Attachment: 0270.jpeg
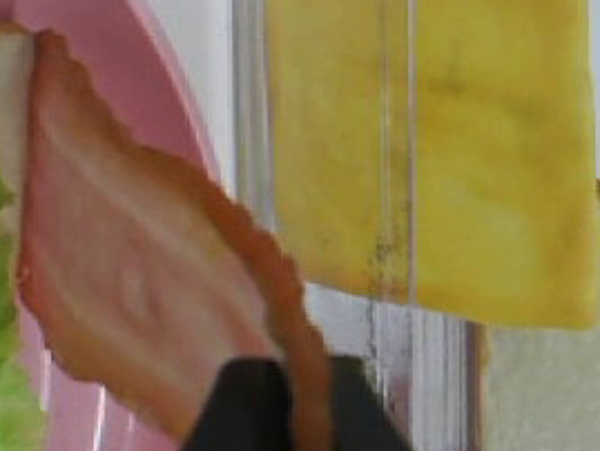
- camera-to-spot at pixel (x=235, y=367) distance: 11 centimetres.
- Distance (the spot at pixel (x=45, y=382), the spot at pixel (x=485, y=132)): 10 centimetres.
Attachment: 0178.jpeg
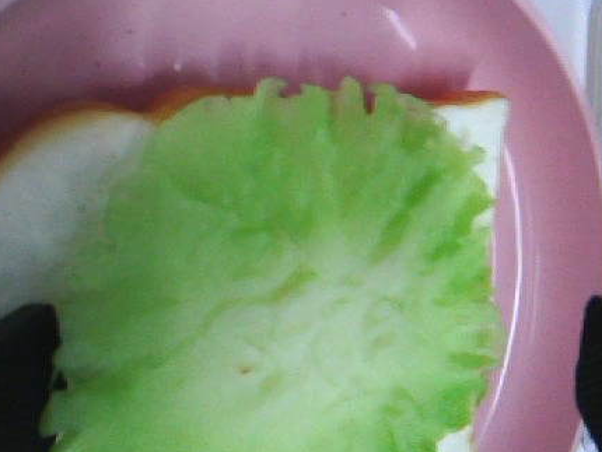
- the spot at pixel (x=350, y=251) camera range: 15 centimetres.
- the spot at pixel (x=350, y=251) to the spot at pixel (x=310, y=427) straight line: 4 centimetres.
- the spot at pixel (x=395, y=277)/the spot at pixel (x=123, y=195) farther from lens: The spot at pixel (x=395, y=277).
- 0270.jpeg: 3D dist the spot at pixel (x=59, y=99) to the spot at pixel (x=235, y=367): 7 centimetres.
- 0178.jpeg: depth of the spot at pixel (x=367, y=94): 16 centimetres.
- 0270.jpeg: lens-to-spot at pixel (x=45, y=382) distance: 20 centimetres.
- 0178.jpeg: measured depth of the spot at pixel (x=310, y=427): 16 centimetres.
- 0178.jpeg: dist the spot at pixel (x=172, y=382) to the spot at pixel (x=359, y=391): 5 centimetres.
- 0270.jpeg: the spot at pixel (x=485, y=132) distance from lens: 21 centimetres.
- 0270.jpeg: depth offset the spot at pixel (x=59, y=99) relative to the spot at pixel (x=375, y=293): -7 centimetres.
